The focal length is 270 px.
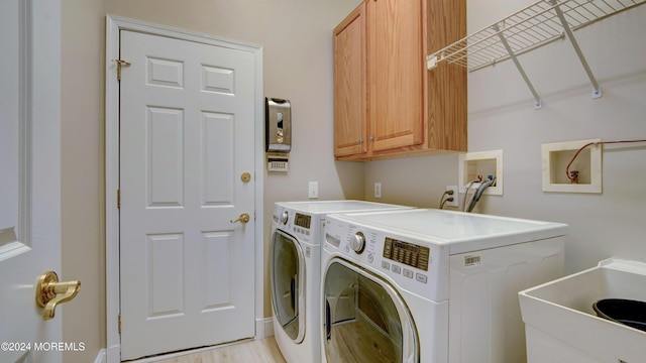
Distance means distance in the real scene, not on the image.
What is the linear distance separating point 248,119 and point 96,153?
947 millimetres

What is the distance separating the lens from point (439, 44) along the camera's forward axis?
1.49 metres

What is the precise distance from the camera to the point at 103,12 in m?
1.70

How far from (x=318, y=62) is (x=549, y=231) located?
1.97 m

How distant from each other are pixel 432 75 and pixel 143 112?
1797 mm

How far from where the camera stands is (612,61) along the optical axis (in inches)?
41.4

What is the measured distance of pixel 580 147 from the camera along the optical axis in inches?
44.2

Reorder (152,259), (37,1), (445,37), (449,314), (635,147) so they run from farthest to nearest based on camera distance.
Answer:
(152,259), (445,37), (635,147), (449,314), (37,1)

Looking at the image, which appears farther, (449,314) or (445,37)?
(445,37)

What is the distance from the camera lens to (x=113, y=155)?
171 cm

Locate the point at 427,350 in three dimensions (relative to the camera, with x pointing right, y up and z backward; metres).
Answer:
(0.28, -0.45, -0.73)

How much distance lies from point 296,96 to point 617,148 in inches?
73.8

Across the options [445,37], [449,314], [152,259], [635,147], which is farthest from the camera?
[152,259]

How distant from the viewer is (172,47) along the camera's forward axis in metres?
1.84

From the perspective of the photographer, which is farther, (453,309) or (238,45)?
(238,45)

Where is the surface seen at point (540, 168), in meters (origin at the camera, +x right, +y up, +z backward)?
(1.01, 0.06, -1.26)

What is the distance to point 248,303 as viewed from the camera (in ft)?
6.63

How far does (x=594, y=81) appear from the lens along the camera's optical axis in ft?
3.54

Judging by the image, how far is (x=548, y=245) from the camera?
0.99 metres

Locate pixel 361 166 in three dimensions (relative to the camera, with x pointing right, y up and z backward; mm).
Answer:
(361, 136, -2527)

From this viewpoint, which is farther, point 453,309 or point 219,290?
point 219,290

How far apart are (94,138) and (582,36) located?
249 cm

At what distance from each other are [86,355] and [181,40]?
6.45 feet
